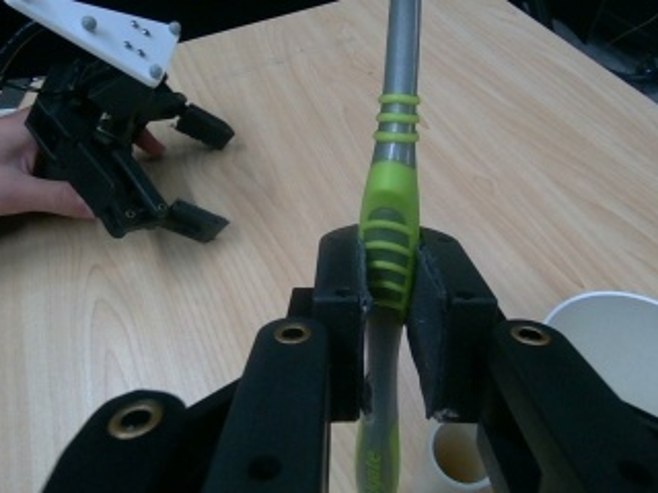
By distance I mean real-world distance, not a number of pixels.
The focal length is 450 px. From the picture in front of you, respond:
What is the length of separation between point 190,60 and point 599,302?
426 mm

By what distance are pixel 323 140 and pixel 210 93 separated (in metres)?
0.127

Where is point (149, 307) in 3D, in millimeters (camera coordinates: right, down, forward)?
(-115, 39, 288)

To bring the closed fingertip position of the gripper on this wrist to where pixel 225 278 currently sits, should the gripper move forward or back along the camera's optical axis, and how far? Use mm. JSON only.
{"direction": "forward", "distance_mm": 186}

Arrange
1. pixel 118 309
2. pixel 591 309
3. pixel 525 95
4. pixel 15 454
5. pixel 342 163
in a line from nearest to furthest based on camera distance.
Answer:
pixel 591 309
pixel 15 454
pixel 118 309
pixel 342 163
pixel 525 95

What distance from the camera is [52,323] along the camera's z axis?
0.933 feet

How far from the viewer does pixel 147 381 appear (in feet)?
0.850

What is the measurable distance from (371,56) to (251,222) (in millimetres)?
230

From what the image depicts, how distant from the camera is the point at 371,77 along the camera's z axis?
0.422 m

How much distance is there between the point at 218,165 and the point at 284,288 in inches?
5.15

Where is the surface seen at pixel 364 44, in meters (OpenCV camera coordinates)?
(0.037, -0.207, 0.455)

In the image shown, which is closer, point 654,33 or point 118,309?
point 118,309

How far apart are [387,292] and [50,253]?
304mm

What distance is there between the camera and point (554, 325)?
0.551 ft

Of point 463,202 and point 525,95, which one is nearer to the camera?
point 463,202

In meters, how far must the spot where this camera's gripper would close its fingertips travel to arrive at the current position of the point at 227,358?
0.178

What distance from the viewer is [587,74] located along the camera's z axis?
413 millimetres

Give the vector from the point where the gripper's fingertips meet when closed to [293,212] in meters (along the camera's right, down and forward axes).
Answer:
(-0.038, -0.033, 0.217)

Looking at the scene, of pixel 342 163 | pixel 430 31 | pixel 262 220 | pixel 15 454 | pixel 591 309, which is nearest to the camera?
pixel 591 309

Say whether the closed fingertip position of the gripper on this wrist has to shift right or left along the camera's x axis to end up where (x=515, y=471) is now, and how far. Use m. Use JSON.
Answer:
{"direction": "right", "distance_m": 0.017}

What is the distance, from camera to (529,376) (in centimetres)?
6.3

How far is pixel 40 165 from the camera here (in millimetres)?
295

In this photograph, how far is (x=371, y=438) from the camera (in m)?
0.105

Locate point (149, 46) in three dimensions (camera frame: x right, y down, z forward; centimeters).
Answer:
(-10.1, -11.2, 25.1)

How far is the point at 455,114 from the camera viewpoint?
0.386 meters

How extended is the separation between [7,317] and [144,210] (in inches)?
4.63

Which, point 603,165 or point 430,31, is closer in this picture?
point 603,165
